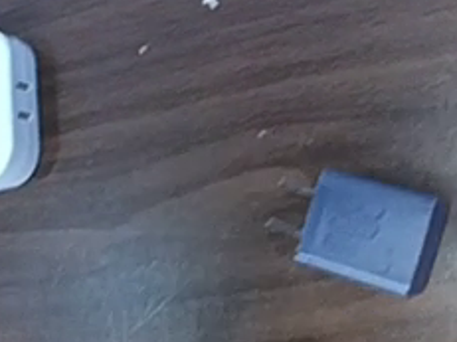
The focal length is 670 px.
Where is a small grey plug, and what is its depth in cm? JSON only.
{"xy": [370, 232], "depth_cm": 16.9}
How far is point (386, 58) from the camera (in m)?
0.207
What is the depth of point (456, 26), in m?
0.199
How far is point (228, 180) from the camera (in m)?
0.224
